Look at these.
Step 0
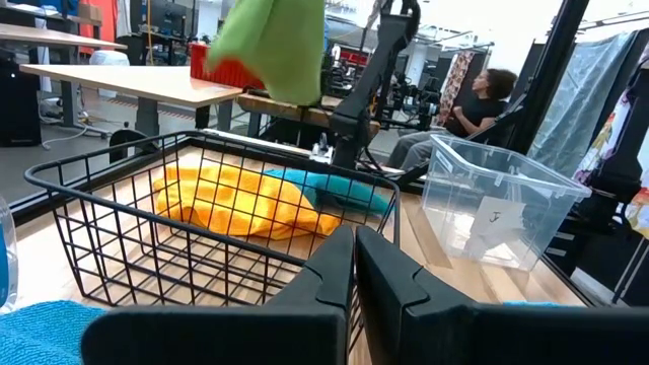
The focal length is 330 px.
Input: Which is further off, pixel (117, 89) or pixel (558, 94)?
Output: pixel (558, 94)
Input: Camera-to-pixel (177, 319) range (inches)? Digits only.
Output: 1.4
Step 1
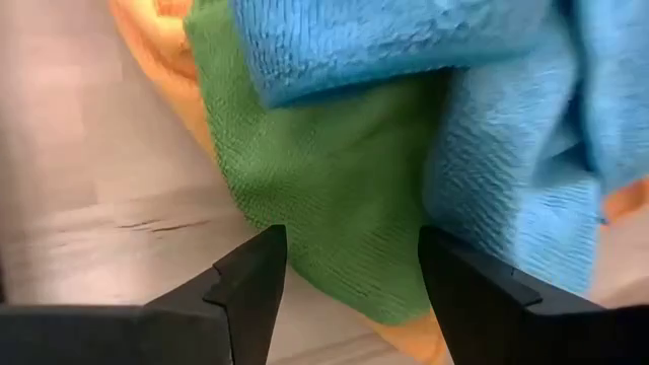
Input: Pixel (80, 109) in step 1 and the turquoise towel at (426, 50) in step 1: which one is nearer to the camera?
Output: turquoise towel at (426, 50) in step 1
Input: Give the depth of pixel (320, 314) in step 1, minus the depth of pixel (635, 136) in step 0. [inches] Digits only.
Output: -22.2
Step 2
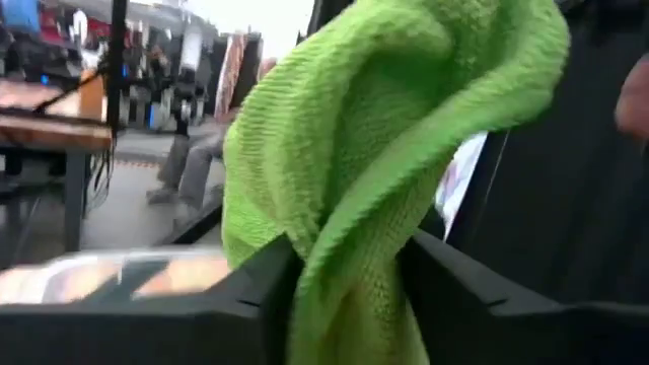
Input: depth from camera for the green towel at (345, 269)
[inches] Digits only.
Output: 3.3
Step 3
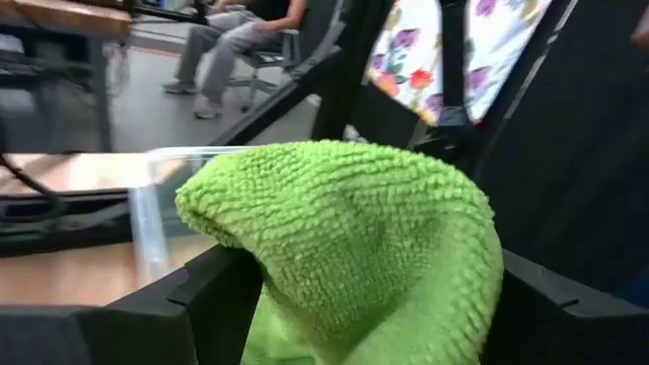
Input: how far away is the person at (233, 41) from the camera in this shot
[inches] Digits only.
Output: 98.6
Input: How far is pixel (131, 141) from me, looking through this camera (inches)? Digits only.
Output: 80.0
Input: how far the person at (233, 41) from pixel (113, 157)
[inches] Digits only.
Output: 91.7
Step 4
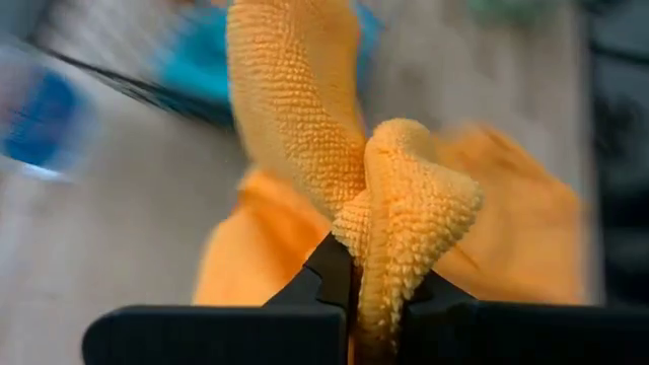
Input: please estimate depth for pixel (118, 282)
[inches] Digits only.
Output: 13.6
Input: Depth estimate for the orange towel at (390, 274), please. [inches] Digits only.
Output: 2.8
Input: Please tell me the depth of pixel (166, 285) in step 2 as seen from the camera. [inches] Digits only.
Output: 10.9
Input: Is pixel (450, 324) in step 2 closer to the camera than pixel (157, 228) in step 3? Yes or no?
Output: yes
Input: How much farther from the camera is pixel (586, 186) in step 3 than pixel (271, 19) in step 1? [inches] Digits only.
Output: 54.9
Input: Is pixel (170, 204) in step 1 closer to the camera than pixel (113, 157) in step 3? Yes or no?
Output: yes
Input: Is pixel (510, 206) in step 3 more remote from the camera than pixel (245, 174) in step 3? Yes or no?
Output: yes
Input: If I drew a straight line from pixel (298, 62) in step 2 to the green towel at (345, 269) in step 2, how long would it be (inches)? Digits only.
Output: 2.1
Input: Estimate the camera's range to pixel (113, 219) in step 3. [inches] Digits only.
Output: 14.0
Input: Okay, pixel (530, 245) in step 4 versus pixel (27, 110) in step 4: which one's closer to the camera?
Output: pixel (27, 110) in step 4
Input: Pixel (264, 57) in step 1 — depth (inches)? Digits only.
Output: 3.1
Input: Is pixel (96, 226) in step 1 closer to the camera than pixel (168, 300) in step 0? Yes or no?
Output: yes
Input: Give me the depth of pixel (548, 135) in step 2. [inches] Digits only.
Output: 57.1
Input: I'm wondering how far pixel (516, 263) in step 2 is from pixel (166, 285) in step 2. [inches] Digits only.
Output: 68.7
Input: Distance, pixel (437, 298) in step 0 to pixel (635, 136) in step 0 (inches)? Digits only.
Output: 36.5
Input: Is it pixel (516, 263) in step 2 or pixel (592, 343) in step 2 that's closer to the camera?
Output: pixel (592, 343) in step 2
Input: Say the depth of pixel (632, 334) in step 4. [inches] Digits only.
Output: 1.4
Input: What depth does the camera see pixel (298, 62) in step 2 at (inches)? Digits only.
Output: 3.3
